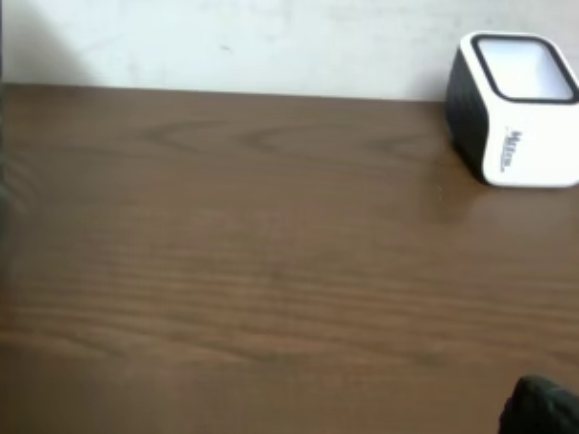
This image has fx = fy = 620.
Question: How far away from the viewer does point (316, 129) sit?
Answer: About 22.1 in

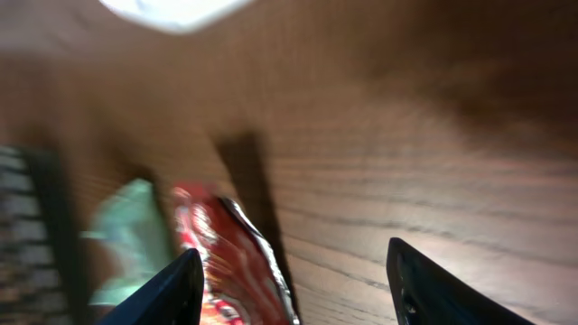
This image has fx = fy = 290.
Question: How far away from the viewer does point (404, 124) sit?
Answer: About 5.3 in

